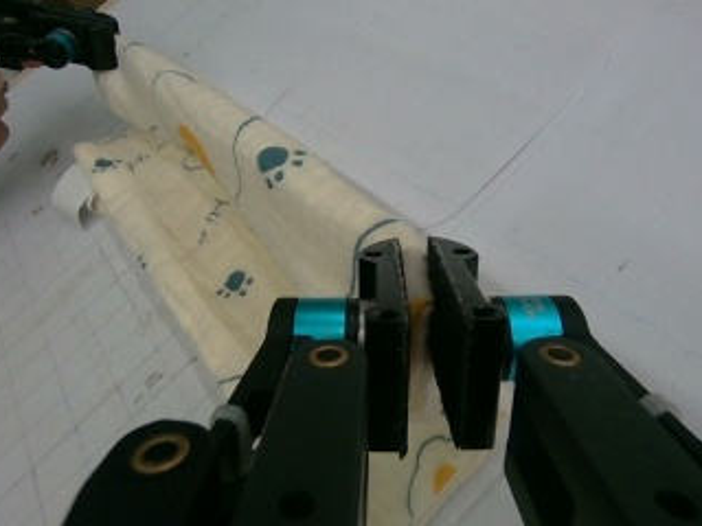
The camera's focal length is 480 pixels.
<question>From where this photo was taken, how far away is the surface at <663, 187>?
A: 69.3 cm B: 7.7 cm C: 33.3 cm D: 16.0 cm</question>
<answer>D</answer>
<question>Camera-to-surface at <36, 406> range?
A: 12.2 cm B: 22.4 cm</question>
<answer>B</answer>
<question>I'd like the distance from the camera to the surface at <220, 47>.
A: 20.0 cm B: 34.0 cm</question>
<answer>B</answer>
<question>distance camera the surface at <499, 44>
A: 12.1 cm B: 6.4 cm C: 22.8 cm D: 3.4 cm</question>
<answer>C</answer>
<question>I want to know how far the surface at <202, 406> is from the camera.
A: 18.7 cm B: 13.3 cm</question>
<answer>A</answer>
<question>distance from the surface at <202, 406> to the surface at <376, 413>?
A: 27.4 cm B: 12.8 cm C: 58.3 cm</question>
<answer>B</answer>
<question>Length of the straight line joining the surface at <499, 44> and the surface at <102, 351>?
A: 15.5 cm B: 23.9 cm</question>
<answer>B</answer>
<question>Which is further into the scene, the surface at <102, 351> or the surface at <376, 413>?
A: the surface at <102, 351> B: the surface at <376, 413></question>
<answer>A</answer>
